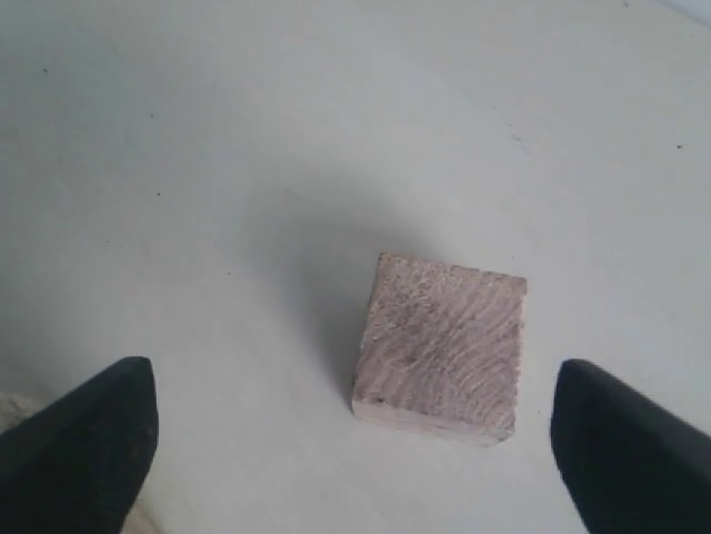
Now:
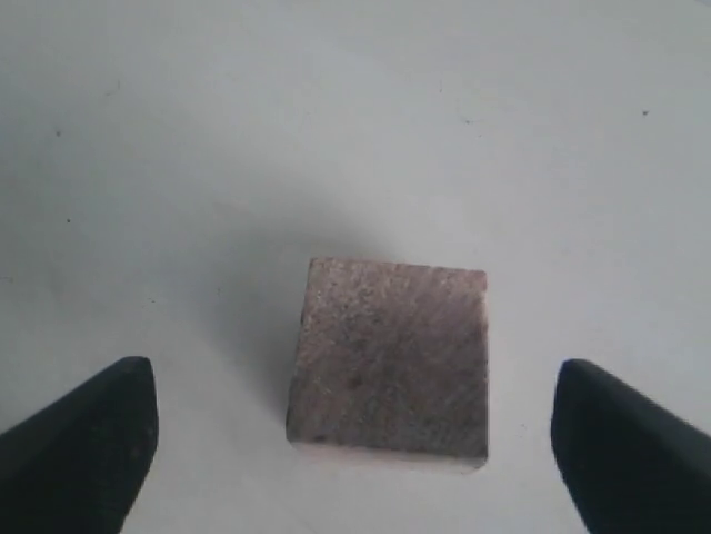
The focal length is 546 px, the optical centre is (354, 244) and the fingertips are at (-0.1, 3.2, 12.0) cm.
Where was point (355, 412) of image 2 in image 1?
[409, 382]
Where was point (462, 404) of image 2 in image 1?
[497, 386]
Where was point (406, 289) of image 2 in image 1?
[458, 287]
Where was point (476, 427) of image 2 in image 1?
[507, 406]
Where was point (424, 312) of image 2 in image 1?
[473, 307]
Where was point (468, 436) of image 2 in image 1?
[500, 412]
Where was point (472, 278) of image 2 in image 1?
[515, 283]
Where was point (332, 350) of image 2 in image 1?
[393, 332]
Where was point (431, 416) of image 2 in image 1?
[471, 393]
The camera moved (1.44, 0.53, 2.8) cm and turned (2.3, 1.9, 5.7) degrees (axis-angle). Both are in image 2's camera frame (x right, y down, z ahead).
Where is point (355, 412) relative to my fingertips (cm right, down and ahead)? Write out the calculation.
Same point in image 1: (409, 382)
Lens distortion: small
With the camera's turn undone = (409, 382) rotated by (-2.3, -1.9, -5.7) degrees = (406, 400)
Shift in x = 406 - 355 = 51 px
Pixels from centre = 406 - 354 = 52 px
Depth = (focal length * move right - pixels from centre * move ahead) / shift = (546 * 1.44 - 52 * 2.8) / 51 = (786.24 - 145.6) / 51 = 640.64 / 51 = 12.6 cm
Right of the camera = (x - centre x) * depth / focal length = (355 - 354) * 12.6 / 546 = 0.0 cm
Down from the camera = (y - centre y) * depth / focal length = (412 - 244) * 12.6 / 546 = 3.9 cm
Offset = (right, down, depth) - fingertips = (0.0, 3.9, 12.6) - (-0.1, 3.2, 12.0) = (0.1, 0.7, 0.6) cm
Between the fingers? yes
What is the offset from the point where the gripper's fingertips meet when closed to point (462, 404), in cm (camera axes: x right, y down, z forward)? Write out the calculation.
Same point in image 1: (497, 386)
Lens distortion: small
With the camera's turn undone = (497, 386) rotated by (-2.3, -1.9, -5.7) degrees = (494, 394)
Shift in x = 494 - 462 = 32 px
Pixels from centre = 494 - 354 = 140 px
Depth = (focal length * move right - pixels from centre * move ahead) / shift = (546 * 1.44 - 140 * 2.8) / 32 = (786.24 - 392) / 32 = 394.24 / 32 = 12.3 cm
Right of the camera = (x - centre x) * depth / focal length = (462 - 354) * 12.3 / 546 = 2.4 cm
Down from the camera = (y - centre y) * depth / focal length = (404 - 244) * 12.3 / 546 = 3.6 cm
Offset = (right, down, depth) - fingertips = (2.4, 3.6, 12.3) - (-0.1, 3.2, 12.0) = (2.5, 0.4, 0.3) cm
Between the fingers? maybe
